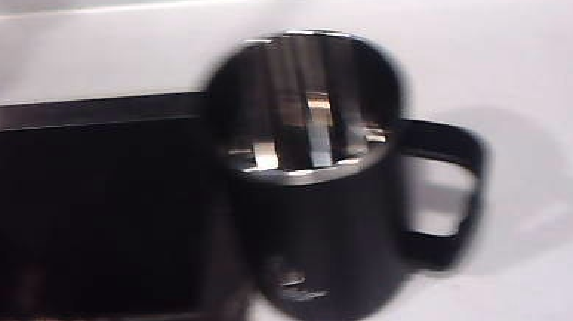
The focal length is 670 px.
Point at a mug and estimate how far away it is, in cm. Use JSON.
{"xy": [311, 138], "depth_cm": 31.8}
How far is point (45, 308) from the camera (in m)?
0.502
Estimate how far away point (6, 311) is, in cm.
49.9
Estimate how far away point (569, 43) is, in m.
0.445
